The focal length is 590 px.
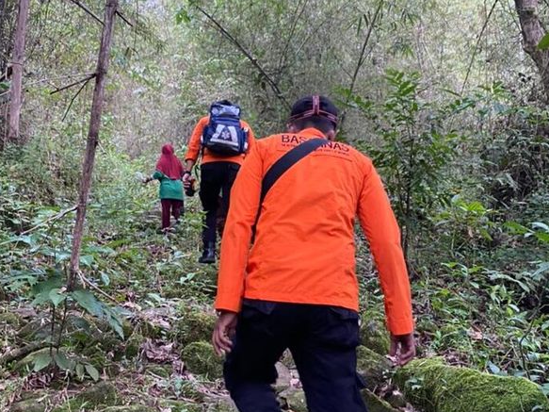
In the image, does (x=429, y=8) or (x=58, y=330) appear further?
(x=429, y=8)

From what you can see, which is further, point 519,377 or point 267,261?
point 519,377

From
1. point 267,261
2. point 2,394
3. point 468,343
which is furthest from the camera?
point 468,343

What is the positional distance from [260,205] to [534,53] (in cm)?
714

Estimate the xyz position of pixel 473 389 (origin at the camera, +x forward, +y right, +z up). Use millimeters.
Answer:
(3586, 1185, -1096)

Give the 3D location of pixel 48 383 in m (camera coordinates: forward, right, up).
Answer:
(3.75, -1.44, -1.13)

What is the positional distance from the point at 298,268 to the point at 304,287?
8 cm

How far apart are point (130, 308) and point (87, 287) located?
1.29 m

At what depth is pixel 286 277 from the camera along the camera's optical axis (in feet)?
8.24

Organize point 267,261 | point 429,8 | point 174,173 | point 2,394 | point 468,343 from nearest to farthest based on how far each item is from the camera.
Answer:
point 267,261 → point 2,394 → point 468,343 → point 174,173 → point 429,8

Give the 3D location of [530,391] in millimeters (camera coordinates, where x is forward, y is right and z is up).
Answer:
(3433, 1459, -1057)

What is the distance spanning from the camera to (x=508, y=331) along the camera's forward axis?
483cm

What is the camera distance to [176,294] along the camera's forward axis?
5627mm

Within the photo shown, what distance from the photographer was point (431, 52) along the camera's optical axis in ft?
38.9

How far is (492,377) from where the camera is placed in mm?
3648

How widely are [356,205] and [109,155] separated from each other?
339 inches

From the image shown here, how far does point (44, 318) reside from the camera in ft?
14.2

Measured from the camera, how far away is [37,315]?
15.1 feet

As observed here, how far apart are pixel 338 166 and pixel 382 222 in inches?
13.2

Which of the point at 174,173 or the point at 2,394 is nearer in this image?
the point at 2,394

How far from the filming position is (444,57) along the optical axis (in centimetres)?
1174

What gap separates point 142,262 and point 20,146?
362 cm

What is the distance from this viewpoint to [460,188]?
22.8ft
